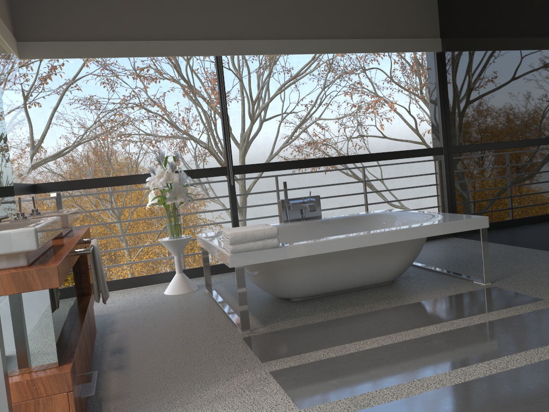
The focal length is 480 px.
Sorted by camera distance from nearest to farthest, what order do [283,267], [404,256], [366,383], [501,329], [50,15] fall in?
[366,383], [501,329], [283,267], [404,256], [50,15]

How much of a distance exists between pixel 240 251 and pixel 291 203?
1.56 meters

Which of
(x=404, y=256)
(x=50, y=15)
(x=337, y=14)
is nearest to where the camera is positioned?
(x=404, y=256)

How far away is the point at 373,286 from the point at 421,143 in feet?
55.8

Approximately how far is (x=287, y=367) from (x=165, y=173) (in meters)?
2.25

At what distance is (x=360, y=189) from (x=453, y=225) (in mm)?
3548

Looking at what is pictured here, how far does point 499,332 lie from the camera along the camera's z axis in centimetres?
256

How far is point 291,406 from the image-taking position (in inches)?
77.8

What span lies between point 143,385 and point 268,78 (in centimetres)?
1672

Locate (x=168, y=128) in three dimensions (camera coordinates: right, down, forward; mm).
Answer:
(-1415, -972, 6354)

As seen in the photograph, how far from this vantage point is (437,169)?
9.54 m

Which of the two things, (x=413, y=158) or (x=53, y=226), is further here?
(x=413, y=158)

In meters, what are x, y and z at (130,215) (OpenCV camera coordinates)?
(-11.14, 1.14, 36.80)

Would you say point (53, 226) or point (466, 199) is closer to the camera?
point (53, 226)

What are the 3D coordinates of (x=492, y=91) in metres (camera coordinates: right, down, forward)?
(2.23, -1.12, 4.85)

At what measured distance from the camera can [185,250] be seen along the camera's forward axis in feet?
118

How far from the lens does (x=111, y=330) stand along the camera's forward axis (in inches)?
129

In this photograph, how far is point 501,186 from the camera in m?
4.88

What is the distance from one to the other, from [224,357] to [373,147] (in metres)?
5.11

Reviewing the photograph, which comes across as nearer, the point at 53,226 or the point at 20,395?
the point at 20,395

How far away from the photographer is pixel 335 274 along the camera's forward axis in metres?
3.45

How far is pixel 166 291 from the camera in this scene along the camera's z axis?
4.20 meters

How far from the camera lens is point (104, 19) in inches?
173
